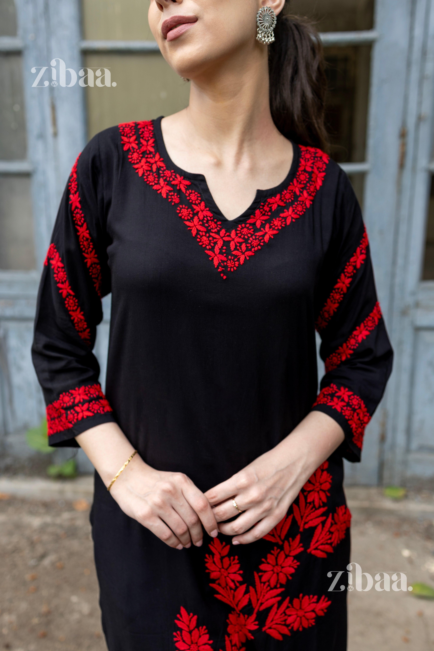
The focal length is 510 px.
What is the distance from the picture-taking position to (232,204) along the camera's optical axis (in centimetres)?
100

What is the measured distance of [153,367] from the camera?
0.97 metres

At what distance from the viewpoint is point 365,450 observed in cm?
258

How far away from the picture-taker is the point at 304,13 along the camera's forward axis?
6.99ft

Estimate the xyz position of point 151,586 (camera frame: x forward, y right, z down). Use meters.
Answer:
(1.00, -0.13, 0.51)

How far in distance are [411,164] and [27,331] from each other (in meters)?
1.99

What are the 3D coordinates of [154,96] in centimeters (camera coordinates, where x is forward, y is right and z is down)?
(227, -28, -101)

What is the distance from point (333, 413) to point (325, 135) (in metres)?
0.68

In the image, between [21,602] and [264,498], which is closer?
[264,498]

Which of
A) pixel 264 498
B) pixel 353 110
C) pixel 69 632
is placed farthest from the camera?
pixel 353 110

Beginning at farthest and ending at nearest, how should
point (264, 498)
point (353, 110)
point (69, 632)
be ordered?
point (353, 110), point (69, 632), point (264, 498)

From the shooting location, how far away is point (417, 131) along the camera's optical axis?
2.25 m

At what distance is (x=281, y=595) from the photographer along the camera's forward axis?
1.03 metres

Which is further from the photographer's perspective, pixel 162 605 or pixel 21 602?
pixel 21 602

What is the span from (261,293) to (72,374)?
40 centimetres

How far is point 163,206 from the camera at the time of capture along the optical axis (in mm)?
958

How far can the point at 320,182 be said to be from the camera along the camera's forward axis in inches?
43.1

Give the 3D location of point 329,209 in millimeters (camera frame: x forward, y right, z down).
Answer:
(1061, 232, -240)

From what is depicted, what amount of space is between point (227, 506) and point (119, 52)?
2.05 meters

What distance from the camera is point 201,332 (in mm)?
952

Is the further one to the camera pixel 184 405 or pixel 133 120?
pixel 133 120

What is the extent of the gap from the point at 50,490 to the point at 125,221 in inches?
82.9

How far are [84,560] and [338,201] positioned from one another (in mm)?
1945
